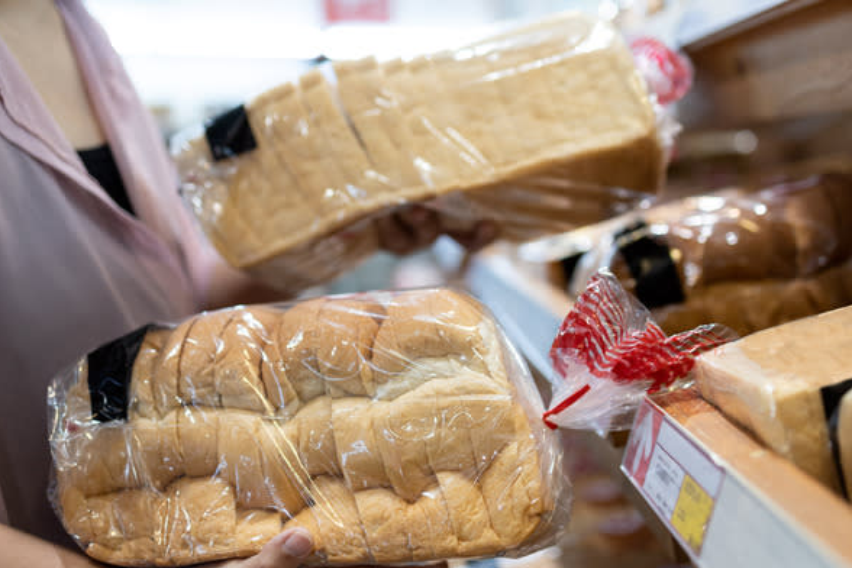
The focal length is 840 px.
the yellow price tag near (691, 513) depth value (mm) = 346
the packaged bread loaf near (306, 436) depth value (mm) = 442
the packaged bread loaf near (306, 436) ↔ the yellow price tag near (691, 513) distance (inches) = 7.9
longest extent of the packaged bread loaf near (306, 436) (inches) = 10.3
